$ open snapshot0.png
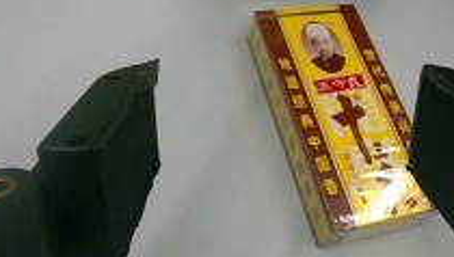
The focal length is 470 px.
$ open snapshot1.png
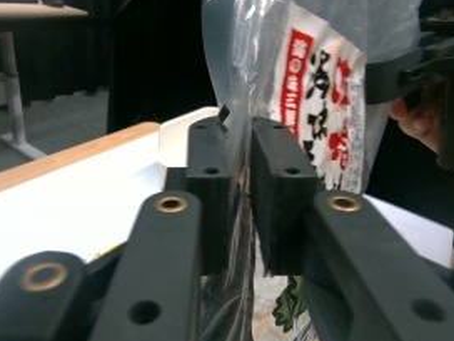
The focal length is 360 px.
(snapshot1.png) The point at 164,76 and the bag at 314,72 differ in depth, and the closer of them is the bag at 314,72.
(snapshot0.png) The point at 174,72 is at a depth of twenty-four centimetres.
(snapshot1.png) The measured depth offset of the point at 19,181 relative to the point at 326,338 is forty-one centimetres.
